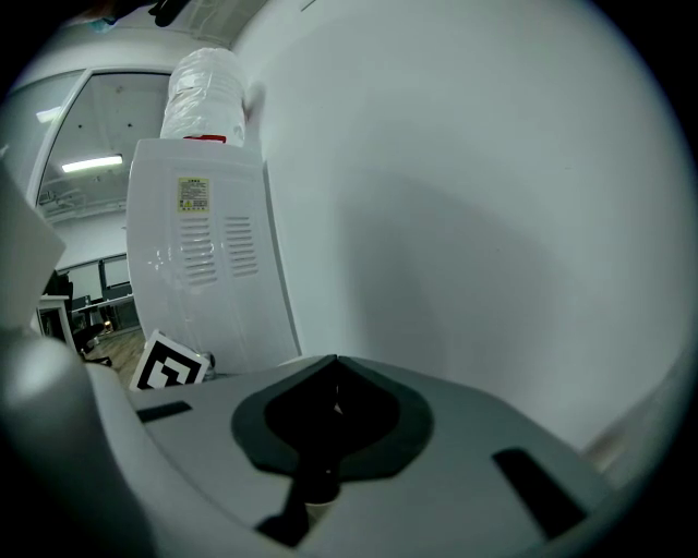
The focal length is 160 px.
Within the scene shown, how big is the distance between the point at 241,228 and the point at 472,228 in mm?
350

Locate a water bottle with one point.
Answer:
(206, 92)

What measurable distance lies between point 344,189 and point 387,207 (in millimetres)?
69

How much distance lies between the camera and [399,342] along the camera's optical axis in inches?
7.78

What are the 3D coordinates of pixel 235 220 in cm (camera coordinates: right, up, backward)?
(-20.4, 10.9, -26.5)

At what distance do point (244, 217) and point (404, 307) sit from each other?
0.317 m

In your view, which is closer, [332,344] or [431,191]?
[431,191]

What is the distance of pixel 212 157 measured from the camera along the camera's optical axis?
0.216m

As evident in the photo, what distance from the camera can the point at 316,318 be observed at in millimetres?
297

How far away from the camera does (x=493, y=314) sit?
12.5cm

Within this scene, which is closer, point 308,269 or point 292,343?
point 308,269

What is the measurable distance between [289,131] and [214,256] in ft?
0.885

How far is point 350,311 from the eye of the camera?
0.783 feet

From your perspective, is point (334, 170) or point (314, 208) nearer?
point (334, 170)

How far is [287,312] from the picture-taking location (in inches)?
13.61

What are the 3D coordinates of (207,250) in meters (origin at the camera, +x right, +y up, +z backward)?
(-0.233, 0.049, -0.231)

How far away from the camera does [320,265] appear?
0.259 m

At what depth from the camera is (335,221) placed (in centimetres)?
22.2
